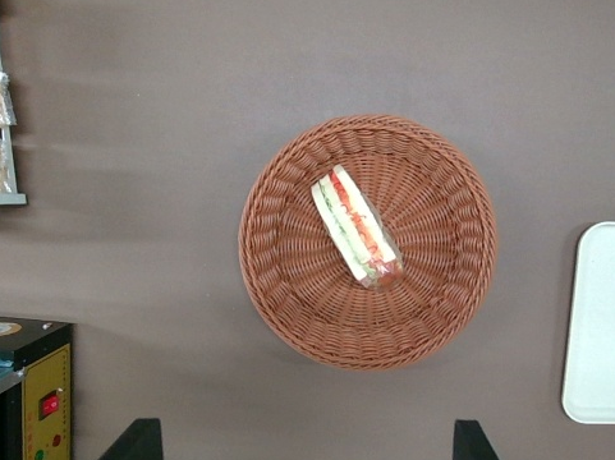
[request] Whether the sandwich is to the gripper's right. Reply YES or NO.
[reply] YES
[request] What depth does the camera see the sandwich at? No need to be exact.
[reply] about 52 cm
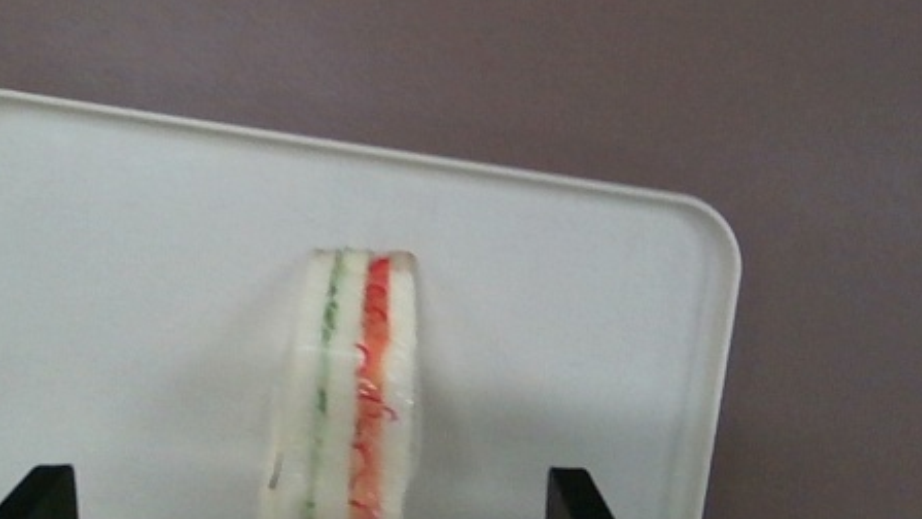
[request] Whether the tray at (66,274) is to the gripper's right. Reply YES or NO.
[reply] NO
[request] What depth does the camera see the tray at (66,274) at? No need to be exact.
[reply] about 36 cm
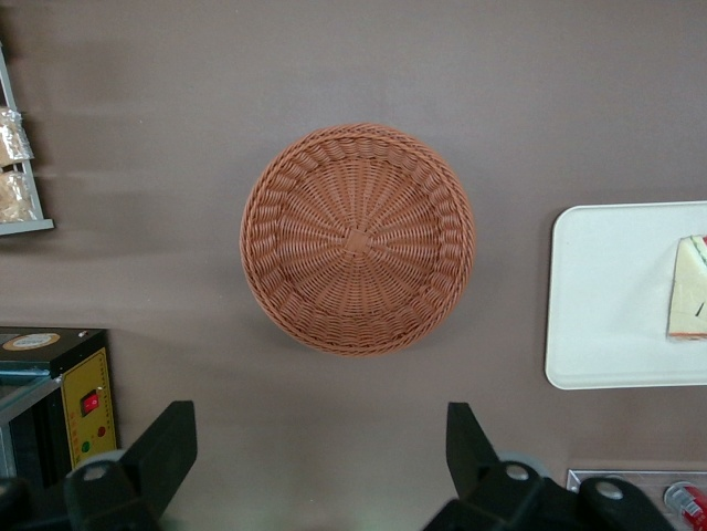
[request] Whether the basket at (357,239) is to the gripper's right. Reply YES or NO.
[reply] YES
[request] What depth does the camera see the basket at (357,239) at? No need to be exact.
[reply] about 58 cm
